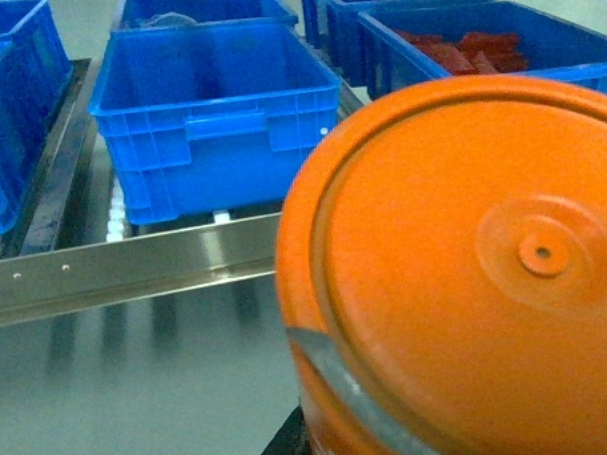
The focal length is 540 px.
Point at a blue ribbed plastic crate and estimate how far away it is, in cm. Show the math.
Location: (212, 115)
Edges: (101, 134), (338, 92)
Span in pixels = √((338 - 101)² + (134 - 92)²) = 241 px
Physical span ≈ 30.2 cm
Distance from the camera = focal length · physical span / span in pixels = 540 · 30.2 / 241 = 67.7 cm
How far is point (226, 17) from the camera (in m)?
1.374
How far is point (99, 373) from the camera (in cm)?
98.5
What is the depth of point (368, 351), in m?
0.068
